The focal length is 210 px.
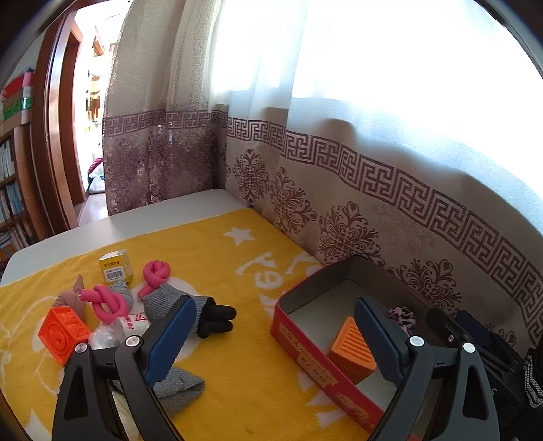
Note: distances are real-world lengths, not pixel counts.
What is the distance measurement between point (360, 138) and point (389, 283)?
21.7cm

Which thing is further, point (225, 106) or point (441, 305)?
point (225, 106)

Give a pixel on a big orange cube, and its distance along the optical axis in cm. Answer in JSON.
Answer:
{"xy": [352, 352], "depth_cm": 17.9}

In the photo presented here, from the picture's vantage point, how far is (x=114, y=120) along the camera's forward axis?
32.3 centimetres

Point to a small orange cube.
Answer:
(62,334)

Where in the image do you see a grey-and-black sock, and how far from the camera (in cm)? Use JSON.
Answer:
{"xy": [161, 300], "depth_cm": 22.0}

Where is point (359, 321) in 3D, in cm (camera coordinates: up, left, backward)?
(-4.4, -4.6, -10.0)

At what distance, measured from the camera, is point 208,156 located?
55.7cm

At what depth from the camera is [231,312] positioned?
0.231 metres

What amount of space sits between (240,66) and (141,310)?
1.718 feet

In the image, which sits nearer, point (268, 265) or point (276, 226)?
point (268, 265)

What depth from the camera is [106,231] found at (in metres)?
0.389

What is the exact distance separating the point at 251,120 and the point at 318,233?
0.908 ft

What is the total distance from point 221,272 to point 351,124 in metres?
0.302

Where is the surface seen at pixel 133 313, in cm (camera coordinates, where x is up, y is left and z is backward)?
(-10.7, 20.5, -23.9)

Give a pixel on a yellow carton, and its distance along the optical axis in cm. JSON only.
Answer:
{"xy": [115, 266], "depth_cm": 24.7}

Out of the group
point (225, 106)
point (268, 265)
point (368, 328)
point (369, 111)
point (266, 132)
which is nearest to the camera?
point (368, 328)

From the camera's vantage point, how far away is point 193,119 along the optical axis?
0.442 metres

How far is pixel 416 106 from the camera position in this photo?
0.533 feet

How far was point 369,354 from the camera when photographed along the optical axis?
0.177m

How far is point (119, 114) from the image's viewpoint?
329mm

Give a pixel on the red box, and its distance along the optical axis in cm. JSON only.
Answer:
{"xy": [305, 352], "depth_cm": 19.5}
